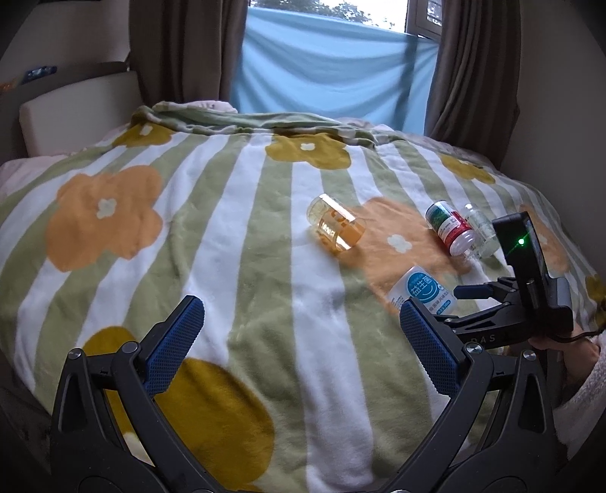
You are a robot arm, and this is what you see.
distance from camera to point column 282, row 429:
0.159 metres
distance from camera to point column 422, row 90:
1.023 metres
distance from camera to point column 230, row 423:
0.150 metres
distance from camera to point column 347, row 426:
0.159 metres
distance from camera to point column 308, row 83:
1.013 metres
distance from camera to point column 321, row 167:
0.565 metres
